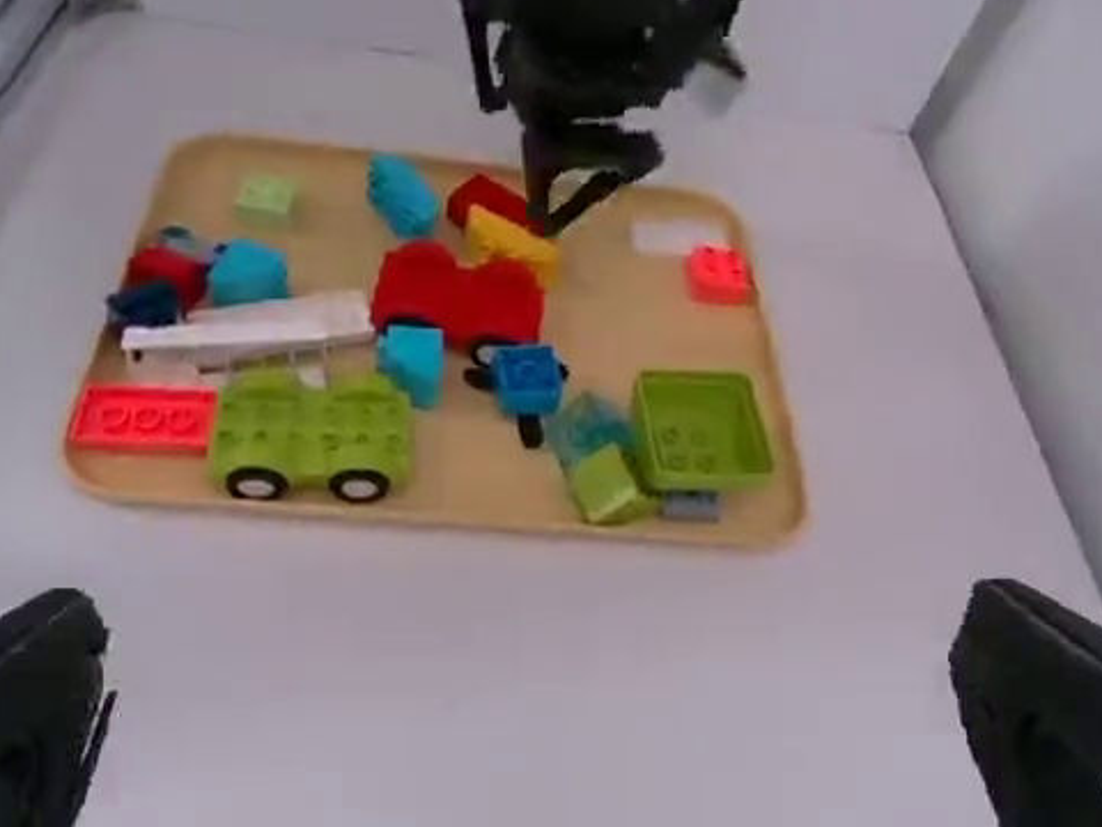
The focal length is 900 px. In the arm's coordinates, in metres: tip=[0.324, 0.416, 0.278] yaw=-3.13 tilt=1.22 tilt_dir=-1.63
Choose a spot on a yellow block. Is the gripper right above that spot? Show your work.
Yellow block: at (510, 240)
Spot straight below the gripper: below the image
Offset right in the image: about 0.037 m
Offset up in the image: about 0.359 m
Image right, in the arm's axes = (cos(yaw), sin(yaw)) = (cos(-3.13), sin(-3.13)) = (-1.000, -0.012)
Image up, in the arm's axes = (-sin(yaw), cos(yaw)) = (0.012, -1.000)
Move = offset right * image right + offset up * image up = 0.037 * (-1.000, -0.012) + 0.359 * (0.012, -1.000) = (-0.033, -0.359) m
New position = tip + move = (0.324, 0.416) + (-0.033, -0.359) = (0.291, 0.057) m
Distance to move = sqrt((-0.033)^2 + (-0.359)^2) = 0.361 m
Lined up (within 0.02 m)? 0.361 >= 0.02, so no
